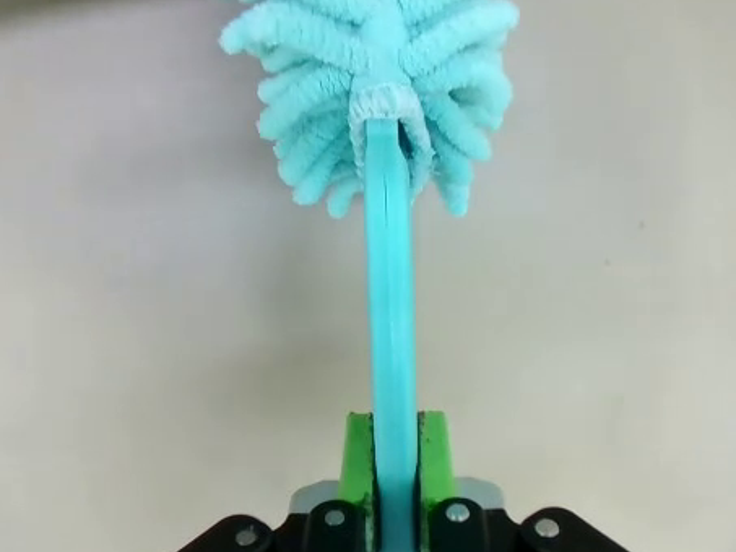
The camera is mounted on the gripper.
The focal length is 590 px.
Estimate the distance from the camera to the fluffy teal duster at (364,34). (in centimeters) Leave out the unit.
10.9

Pixel (447,534) and pixel (722,294): which of them is farther from the lens?
pixel (722,294)

Guess how far pixel (662,5) is from the lens. (in centimeters) Leave out the unit.
24.9

From the camera, how far is pixel (356,255), in centimeters? Leave out the unit.
24.5

